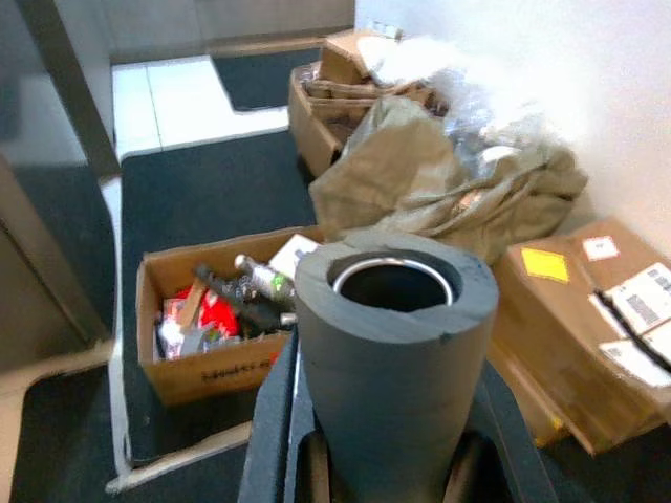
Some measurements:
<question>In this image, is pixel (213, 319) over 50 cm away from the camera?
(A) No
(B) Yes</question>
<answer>(B) Yes</answer>
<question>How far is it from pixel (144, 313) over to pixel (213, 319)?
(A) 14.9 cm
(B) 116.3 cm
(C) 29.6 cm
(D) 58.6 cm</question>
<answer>(A) 14.9 cm</answer>
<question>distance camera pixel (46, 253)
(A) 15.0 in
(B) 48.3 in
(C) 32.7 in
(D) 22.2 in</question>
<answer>(C) 32.7 in</answer>
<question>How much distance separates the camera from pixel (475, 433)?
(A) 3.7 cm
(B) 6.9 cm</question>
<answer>(B) 6.9 cm</answer>
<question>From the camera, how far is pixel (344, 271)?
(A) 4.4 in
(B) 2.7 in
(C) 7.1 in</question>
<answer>(B) 2.7 in</answer>
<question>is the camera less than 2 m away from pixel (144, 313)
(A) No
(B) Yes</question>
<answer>(B) Yes</answer>
